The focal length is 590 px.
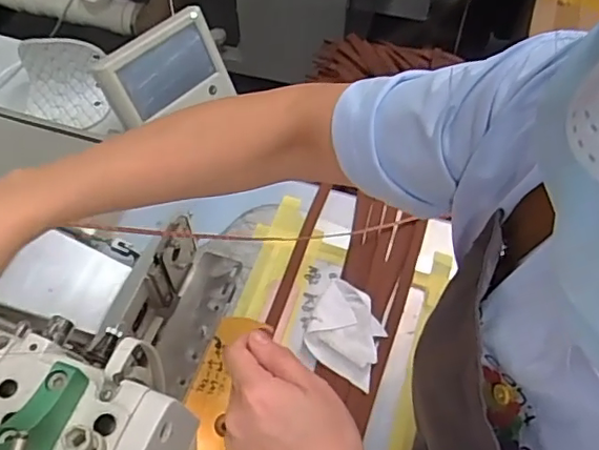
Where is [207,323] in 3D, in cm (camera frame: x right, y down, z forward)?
(-10.2, 10.9, 65.2)

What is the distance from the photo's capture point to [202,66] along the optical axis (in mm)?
950

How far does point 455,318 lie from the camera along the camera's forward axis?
0.368 m

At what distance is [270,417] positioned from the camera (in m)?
0.332

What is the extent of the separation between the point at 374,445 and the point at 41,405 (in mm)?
374

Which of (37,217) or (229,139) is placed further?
(229,139)

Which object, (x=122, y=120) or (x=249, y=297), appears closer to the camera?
(x=249, y=297)

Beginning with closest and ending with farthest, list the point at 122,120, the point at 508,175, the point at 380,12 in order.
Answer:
the point at 508,175
the point at 122,120
the point at 380,12

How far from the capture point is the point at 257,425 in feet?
1.094

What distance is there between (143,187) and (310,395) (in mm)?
186

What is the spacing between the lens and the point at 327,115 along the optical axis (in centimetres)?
43.8

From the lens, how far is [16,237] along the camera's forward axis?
37.2cm

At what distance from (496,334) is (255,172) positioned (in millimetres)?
220

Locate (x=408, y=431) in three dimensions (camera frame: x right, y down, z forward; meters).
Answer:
(0.115, 0.218, 0.621)

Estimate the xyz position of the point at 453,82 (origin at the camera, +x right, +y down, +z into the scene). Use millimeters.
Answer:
(94, -87, 357)

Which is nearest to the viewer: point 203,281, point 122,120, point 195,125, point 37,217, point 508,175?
point 508,175

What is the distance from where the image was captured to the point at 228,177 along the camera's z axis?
0.440 m

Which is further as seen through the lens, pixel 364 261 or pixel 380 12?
pixel 380 12

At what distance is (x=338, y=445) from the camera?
34.0cm

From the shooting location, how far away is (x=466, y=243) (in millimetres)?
397

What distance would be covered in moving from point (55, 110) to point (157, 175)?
0.751 metres

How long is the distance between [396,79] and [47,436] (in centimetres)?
32.4

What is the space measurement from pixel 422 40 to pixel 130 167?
2169 millimetres
